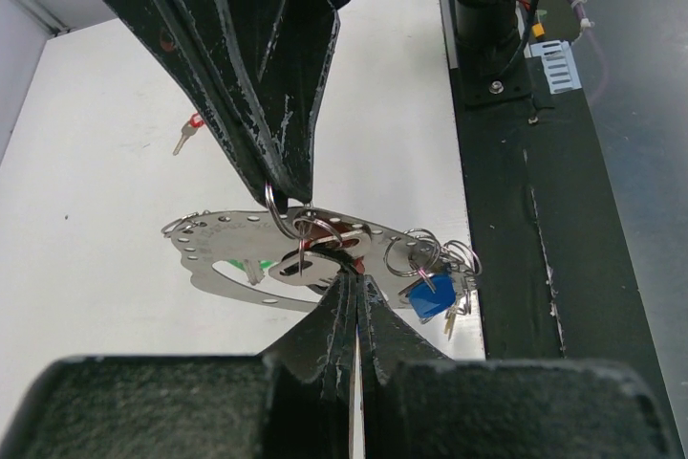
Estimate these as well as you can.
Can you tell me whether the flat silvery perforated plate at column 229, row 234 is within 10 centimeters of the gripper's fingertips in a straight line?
Yes
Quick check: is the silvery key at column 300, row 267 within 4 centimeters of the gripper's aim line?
Yes
